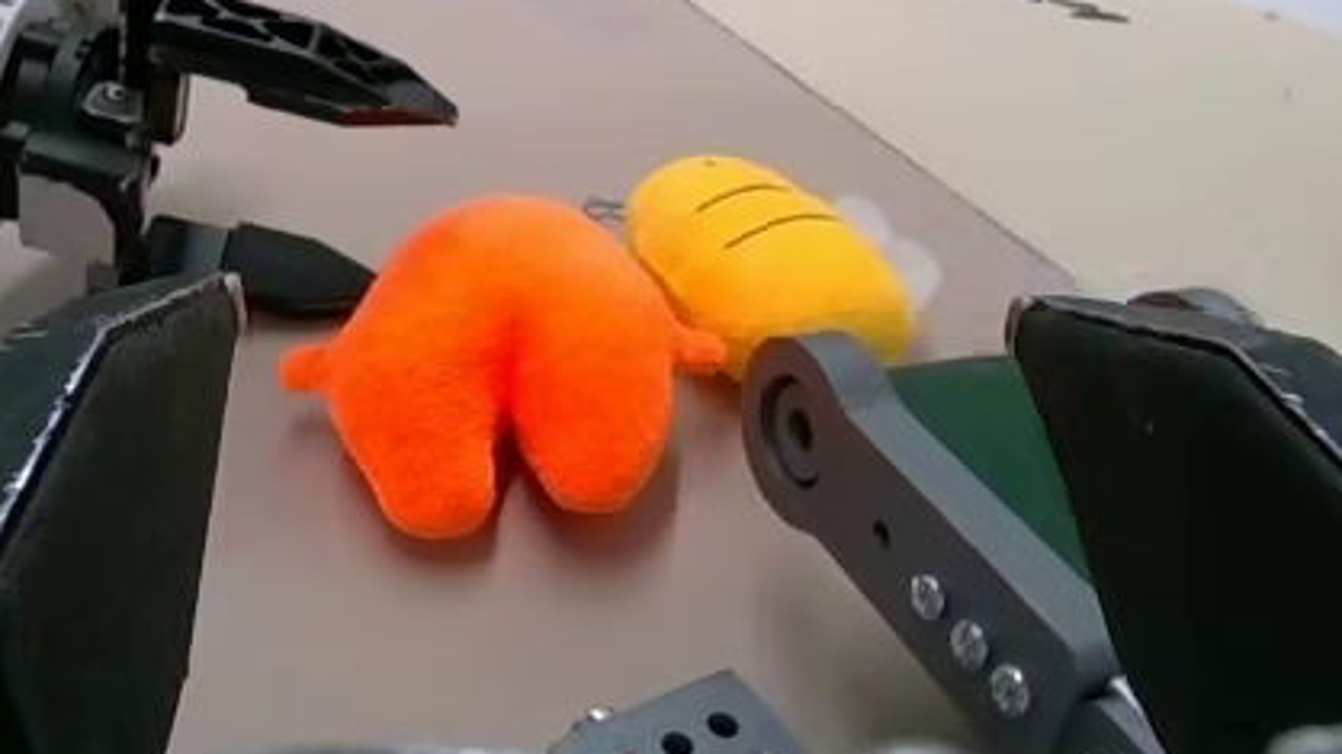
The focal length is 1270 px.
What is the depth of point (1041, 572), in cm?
20.5
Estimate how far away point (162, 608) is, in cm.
8.0
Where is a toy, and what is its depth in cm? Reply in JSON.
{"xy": [515, 322], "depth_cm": 31.3}
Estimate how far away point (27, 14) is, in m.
0.323
